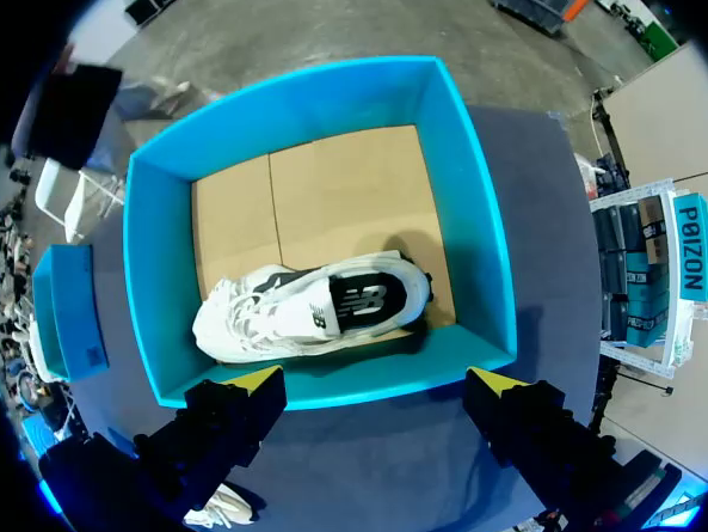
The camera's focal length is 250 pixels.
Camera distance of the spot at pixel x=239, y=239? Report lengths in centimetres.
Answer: 32.6 cm.
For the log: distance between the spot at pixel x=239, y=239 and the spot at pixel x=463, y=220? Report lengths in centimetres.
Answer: 28.6 cm.
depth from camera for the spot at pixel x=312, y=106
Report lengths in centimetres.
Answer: 24.5 cm.
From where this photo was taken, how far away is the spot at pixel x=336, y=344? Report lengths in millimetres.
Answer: 226 mm.
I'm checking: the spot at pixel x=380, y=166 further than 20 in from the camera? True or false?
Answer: False.
